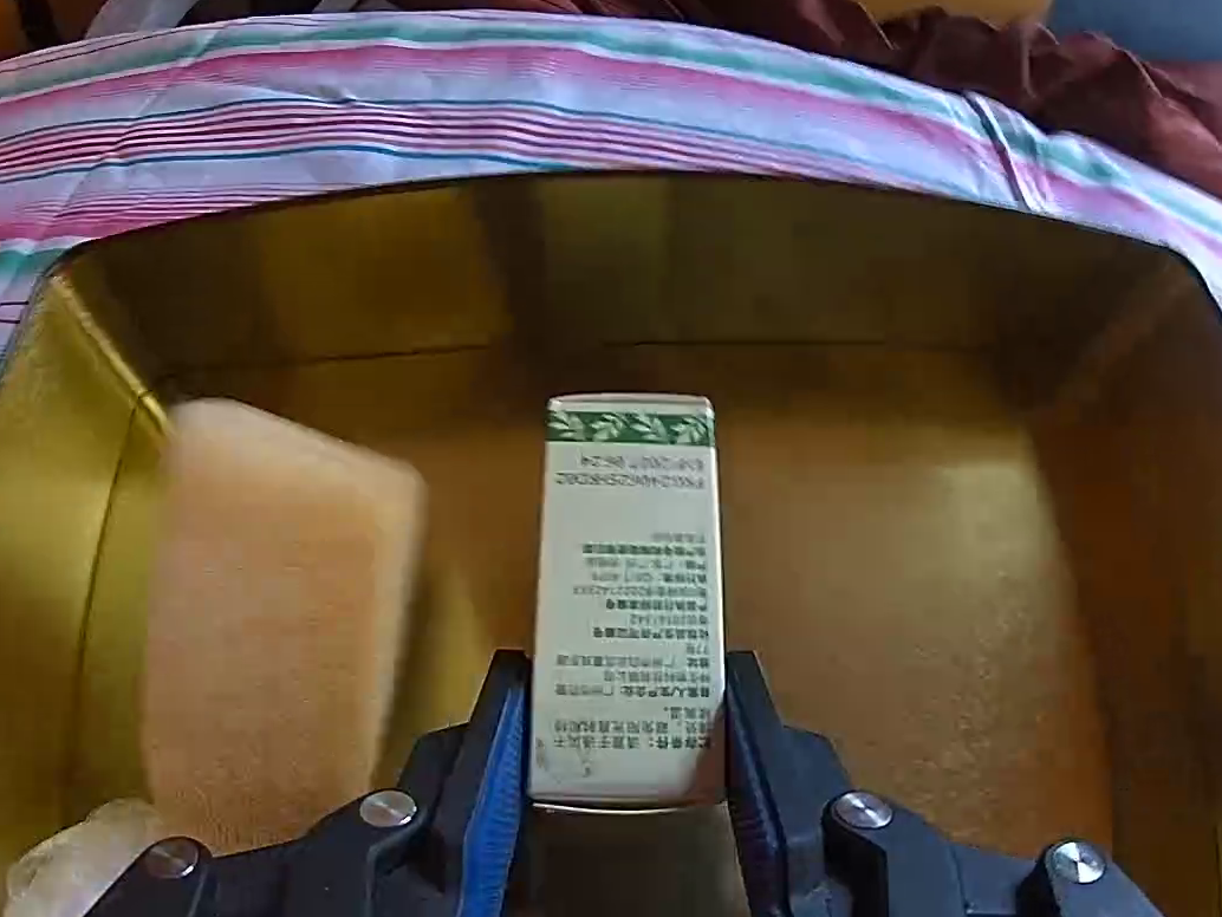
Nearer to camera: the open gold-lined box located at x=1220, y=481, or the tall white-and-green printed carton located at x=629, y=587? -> Should be the tall white-and-green printed carton.
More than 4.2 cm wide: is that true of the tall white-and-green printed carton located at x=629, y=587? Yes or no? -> No.
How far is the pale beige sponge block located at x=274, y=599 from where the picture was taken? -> It's about 10.7 cm away.
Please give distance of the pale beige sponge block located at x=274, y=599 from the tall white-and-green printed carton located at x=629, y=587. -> Close to 5.7 cm.
